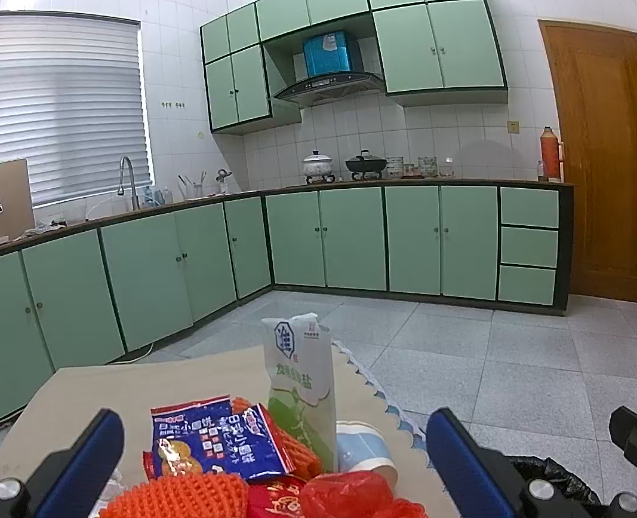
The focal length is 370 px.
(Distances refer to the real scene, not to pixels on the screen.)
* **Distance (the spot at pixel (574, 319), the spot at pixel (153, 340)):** 98.3in
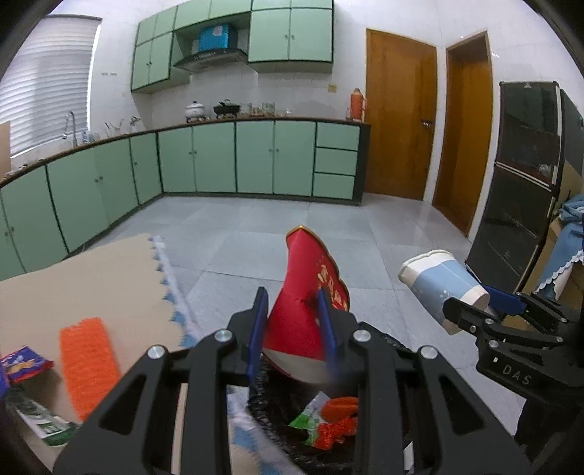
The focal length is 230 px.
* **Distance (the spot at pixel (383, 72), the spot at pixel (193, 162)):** 91.1in
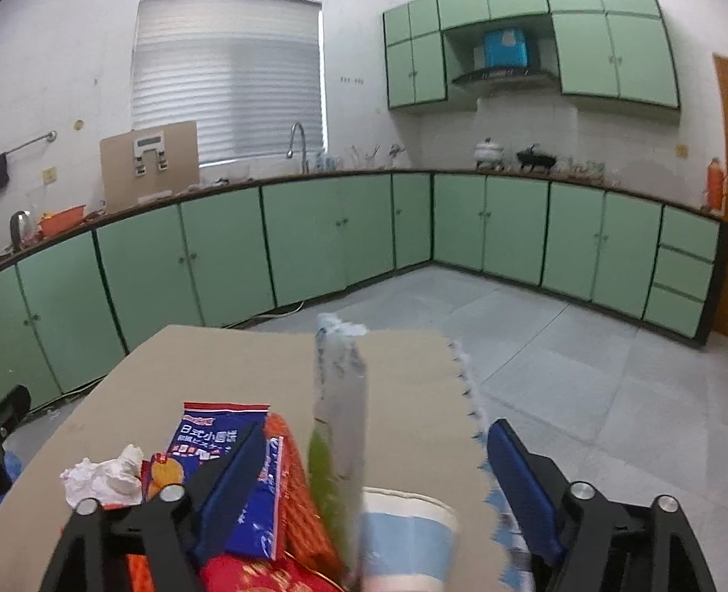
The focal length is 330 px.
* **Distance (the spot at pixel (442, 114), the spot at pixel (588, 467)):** 119.2in
